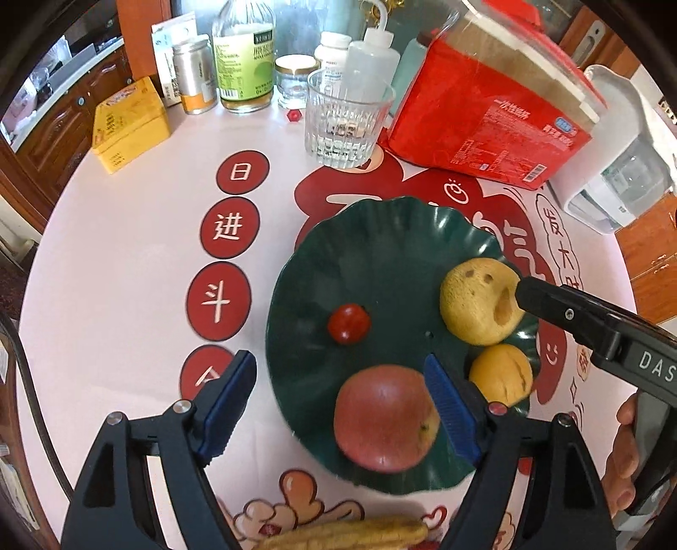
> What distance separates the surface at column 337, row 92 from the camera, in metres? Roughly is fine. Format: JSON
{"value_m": 0.24}
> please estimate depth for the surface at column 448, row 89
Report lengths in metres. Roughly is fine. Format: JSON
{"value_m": 0.16}
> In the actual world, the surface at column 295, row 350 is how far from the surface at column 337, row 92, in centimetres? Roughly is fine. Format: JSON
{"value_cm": 28}
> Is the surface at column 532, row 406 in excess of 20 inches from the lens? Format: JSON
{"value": false}
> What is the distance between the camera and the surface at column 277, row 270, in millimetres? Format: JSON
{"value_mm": 204}
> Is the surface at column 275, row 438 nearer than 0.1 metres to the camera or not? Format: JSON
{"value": false}
